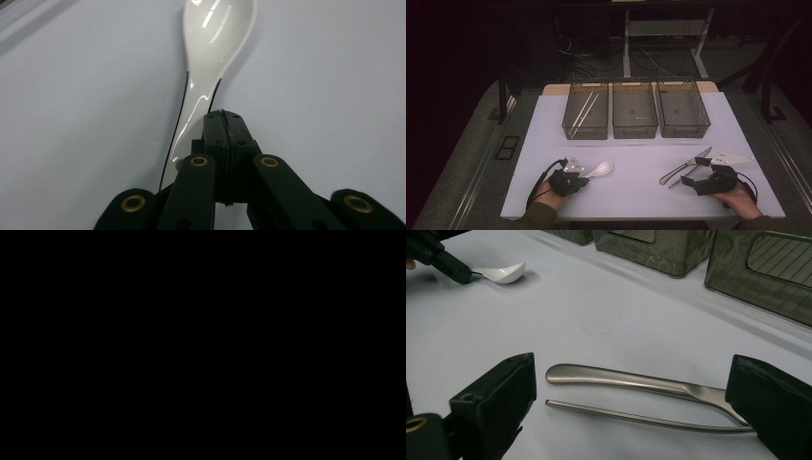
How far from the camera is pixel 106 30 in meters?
0.136

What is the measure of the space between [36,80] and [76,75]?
0.078 feet

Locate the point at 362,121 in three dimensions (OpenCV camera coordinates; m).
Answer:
(0.092, 0.004, 0.118)

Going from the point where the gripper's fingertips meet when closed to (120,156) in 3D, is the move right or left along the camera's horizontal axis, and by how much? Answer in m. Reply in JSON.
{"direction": "left", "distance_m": 0.054}

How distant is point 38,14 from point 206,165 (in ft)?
0.518

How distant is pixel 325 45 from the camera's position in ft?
0.440

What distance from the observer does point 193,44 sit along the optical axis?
0.111m

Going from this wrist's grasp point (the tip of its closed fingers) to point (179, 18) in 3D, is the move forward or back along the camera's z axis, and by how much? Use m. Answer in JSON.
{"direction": "forward", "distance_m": 0.027}

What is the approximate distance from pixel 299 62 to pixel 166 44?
0.085 metres

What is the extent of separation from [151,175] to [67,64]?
87 millimetres

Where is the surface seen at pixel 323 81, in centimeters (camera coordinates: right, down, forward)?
(7.4, -2.0, 12.5)

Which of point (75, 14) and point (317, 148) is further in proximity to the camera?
point (75, 14)

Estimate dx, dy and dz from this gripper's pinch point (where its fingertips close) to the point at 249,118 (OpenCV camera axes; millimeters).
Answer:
(16, -5, 4)

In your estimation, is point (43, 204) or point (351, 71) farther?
point (351, 71)

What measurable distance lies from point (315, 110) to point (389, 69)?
59mm

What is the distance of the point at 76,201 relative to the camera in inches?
4.02

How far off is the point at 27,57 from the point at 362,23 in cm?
22.1

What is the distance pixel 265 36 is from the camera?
13.6 cm

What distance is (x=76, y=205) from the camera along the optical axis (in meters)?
0.101

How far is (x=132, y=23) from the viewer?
138mm

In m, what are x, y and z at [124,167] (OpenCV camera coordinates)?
(-0.041, 0.028, 0.107)

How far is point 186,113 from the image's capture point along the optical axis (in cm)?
9.7

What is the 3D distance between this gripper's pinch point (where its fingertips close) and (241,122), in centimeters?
2.3

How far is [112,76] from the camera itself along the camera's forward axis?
0.125 metres

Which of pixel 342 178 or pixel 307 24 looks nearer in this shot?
pixel 342 178
